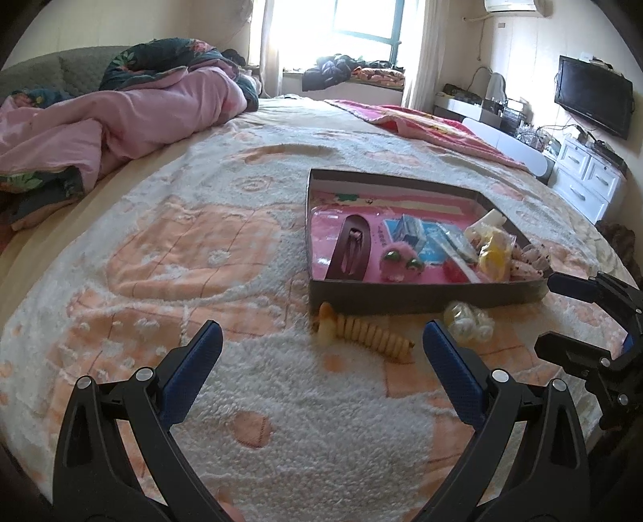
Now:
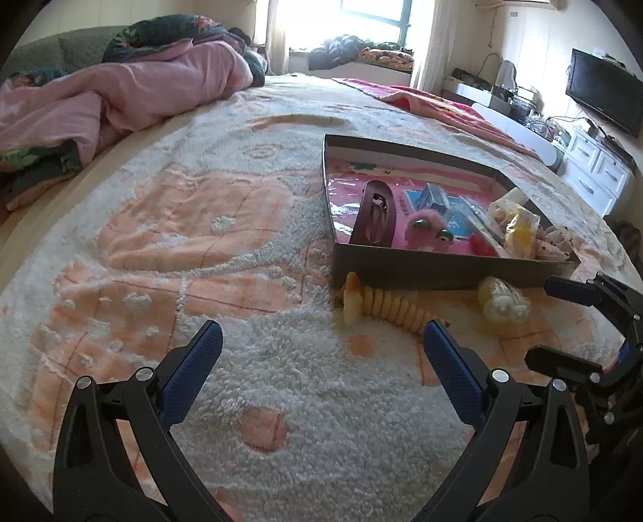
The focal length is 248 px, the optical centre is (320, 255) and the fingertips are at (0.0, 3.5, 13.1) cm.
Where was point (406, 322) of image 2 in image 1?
[375, 343]
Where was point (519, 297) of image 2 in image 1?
[483, 318]
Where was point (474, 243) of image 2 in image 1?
[446, 269]
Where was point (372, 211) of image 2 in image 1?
[348, 245]
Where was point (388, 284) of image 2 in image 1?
[361, 310]
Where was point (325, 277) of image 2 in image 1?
[306, 305]
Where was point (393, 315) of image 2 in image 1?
[362, 338]
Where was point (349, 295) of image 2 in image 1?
[323, 322]
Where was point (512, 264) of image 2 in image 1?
[480, 288]
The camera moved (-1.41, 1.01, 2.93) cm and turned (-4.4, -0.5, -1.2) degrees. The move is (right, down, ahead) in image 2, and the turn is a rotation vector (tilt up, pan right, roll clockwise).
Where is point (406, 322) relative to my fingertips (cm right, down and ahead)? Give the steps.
Same point in image 1: (375, 343)
Lens distortion: too large to triangulate
Depth by eye ≈ 14.1 cm
Right of the camera ≈ 5.3 cm
Down from the camera ≈ 4.0 cm
Offset = (right, down, depth) - fingertips = (5.3, 4.0, 14.1) - (0.0, 3.5, 13.1) = (5.3, 0.5, 1.0) cm
Would the fingertips close on that exact spot? no
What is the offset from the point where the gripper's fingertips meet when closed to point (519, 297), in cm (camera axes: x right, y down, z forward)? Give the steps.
Same point in image 1: (483, 318)
Lens distortion: too large to triangulate
Depth by eye ≈ 13.8 cm
Right of the camera ≈ 14.7 cm
Down from the camera ≈ 3.1 cm
Offset = (right, down, depth) - fingertips = (14.7, 3.1, 13.8) - (0.0, 3.5, 13.1) = (14.7, -0.4, 0.7) cm
Would the fingertips close on that exact spot? no
